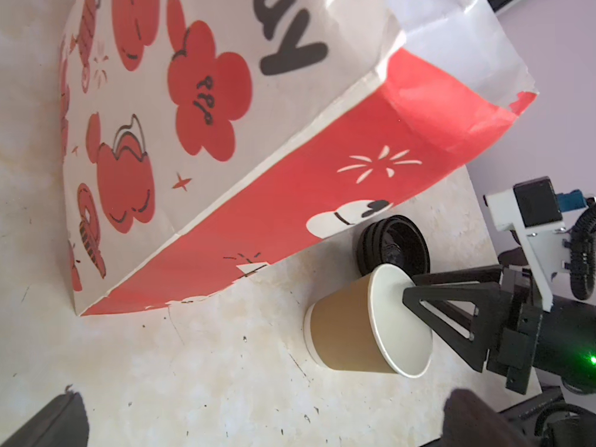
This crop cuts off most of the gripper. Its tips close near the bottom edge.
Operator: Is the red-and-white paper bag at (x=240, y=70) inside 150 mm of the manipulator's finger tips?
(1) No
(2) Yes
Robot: 2
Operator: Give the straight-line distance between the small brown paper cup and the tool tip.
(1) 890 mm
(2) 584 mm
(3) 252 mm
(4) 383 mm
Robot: 3
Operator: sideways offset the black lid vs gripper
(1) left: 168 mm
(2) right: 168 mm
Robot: 2
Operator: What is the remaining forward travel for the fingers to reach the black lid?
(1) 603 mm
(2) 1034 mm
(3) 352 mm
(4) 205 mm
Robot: 3
